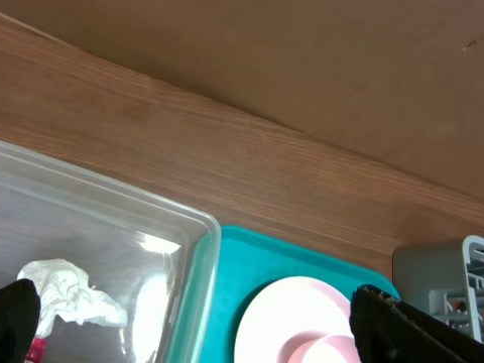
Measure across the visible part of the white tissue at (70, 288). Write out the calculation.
Actual size ≈ 5.8 cm
Edge pixels: (67, 261), (75, 321)
Size in pixels = √((75 - 67)² + (321 - 261)²) = 61 px
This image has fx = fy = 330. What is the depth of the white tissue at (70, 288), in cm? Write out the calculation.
Depth = focal length × actual size / size in pixels = 330 × 5.8 / 61 = 31.4 cm
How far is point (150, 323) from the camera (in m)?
0.36
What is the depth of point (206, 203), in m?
0.45
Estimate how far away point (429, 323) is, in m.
0.07
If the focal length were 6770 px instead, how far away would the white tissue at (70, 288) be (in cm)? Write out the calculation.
Depth = focal length × actual size / size in pixels = 6770 × 5.8 / 61 = 643.7 cm
